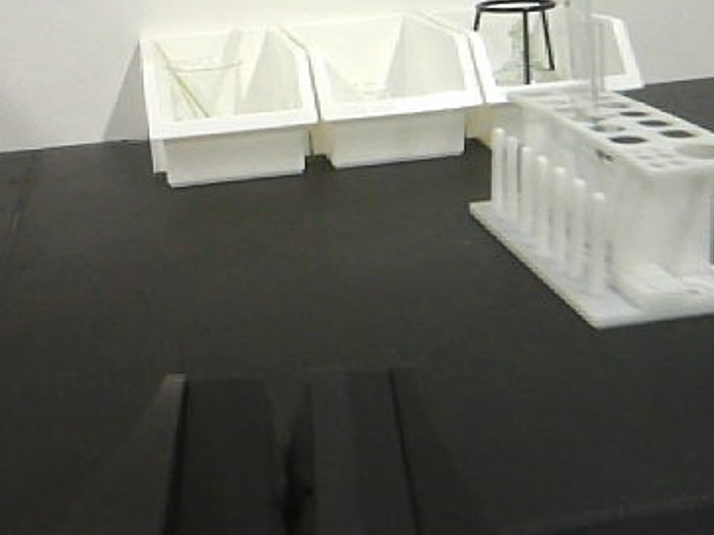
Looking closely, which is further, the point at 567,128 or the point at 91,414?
the point at 567,128

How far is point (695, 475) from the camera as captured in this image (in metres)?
0.462

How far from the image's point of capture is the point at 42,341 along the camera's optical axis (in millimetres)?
610

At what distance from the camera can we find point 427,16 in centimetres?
107.8

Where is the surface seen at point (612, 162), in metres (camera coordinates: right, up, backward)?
(0.160, 0.067, -0.625)

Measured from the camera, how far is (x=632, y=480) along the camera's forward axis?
1.509 ft

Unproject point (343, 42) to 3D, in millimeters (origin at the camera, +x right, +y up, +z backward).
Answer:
(-15, 255, -1090)

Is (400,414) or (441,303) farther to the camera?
(441,303)

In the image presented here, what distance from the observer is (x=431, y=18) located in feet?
3.475

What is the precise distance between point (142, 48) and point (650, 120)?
54.1 centimetres

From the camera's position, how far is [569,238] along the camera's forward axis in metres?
0.666

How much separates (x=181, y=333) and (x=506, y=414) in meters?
0.214

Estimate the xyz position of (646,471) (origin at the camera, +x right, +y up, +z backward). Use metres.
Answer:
(0.131, -0.092, -0.466)

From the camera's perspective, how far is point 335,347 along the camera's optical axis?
23.11 inches

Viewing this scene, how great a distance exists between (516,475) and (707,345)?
6.82 inches

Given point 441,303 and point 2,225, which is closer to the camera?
point 441,303

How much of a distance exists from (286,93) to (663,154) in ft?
1.402

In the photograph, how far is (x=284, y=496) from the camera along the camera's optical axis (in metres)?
0.100

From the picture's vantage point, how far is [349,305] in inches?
25.22

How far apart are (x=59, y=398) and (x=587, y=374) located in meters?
0.291

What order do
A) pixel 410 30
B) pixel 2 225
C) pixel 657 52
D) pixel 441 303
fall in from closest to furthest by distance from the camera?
1. pixel 441 303
2. pixel 2 225
3. pixel 410 30
4. pixel 657 52

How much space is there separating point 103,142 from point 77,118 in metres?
0.039

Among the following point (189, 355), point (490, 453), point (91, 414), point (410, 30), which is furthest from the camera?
point (410, 30)
